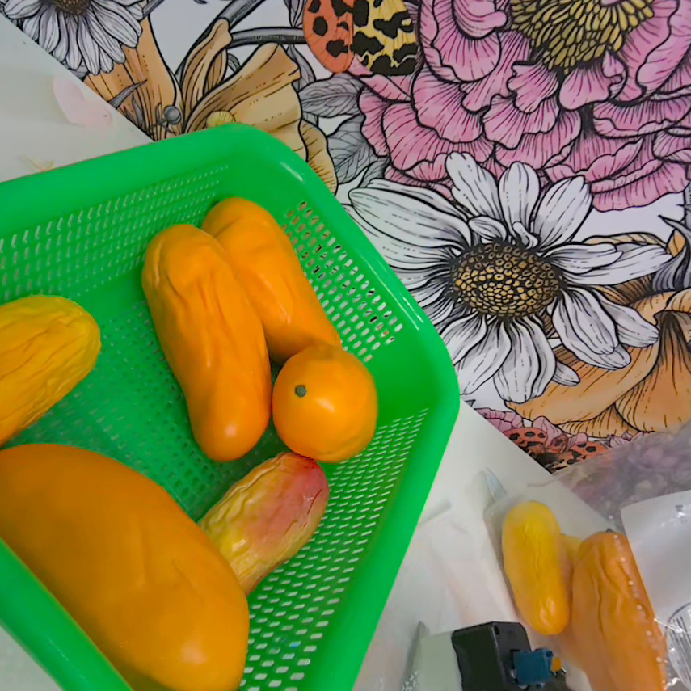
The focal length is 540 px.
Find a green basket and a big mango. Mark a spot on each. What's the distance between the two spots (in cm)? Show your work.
Green basket: at (54, 232), depth: about 28.3 cm
Big mango: at (91, 524), depth: about 24.0 cm
Offset across the image: about 13.8 cm
Depth offset = 28.3 - 24.0 = 4.3 cm
Straight-line distance = sqrt(offset across the image^2 + depth offset^2) = sqrt(13.8^2 + 4.3^2) = 14.5 cm
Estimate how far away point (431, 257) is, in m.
0.535
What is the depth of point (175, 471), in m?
0.349
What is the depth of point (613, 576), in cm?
46.2
